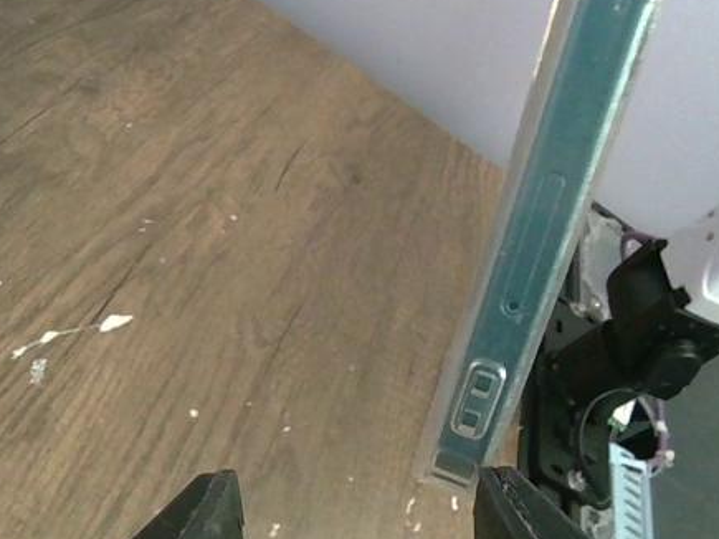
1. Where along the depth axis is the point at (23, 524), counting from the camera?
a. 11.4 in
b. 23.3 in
a. 11.4 in
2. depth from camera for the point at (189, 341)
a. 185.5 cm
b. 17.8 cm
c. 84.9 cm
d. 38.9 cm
d. 38.9 cm
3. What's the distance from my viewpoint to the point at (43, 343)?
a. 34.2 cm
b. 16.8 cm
a. 34.2 cm
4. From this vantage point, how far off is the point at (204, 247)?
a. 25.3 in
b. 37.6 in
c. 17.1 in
c. 17.1 in
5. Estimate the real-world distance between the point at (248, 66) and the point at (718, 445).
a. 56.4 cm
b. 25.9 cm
a. 56.4 cm
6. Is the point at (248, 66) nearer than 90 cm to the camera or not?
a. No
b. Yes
b. Yes
